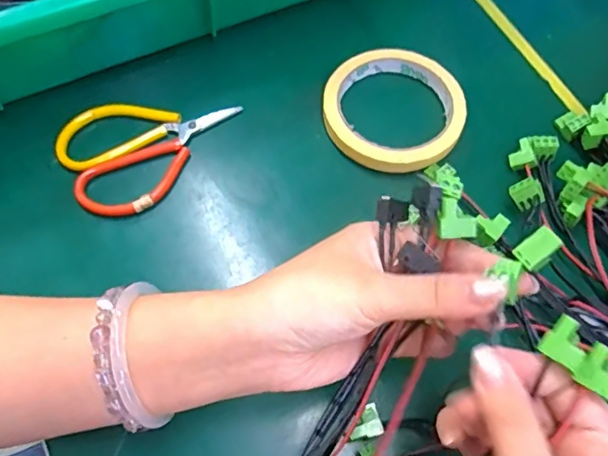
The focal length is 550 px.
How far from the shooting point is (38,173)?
34.6 centimetres

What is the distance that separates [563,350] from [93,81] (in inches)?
13.03

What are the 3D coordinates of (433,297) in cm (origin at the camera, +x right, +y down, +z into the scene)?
(5.1, 2.7, 21.5)

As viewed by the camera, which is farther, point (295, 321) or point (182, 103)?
point (182, 103)

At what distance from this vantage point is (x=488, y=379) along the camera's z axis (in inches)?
8.05

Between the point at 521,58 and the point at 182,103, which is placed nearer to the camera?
the point at 182,103

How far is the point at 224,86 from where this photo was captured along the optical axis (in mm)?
381

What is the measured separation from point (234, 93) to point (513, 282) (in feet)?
0.786

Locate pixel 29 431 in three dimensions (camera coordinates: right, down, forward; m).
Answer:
(-0.127, 0.094, 0.257)

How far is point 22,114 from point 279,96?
170mm

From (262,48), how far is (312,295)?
0.791 feet

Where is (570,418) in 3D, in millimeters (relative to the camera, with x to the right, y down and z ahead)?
(105, 75, 213)

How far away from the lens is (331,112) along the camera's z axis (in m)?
0.362

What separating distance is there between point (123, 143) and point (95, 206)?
4.6cm

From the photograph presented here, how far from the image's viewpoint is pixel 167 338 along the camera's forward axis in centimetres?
23.0

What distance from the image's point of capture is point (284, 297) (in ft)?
0.730

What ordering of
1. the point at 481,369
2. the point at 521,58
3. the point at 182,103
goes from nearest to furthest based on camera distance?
1. the point at 481,369
2. the point at 182,103
3. the point at 521,58

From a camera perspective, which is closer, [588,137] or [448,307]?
[448,307]

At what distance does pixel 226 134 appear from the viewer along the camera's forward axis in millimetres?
368

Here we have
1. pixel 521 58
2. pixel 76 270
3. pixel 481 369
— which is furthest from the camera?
pixel 521 58

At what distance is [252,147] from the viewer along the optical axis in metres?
0.366

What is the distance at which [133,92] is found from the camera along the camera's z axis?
0.371 metres

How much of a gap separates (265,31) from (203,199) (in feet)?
0.478
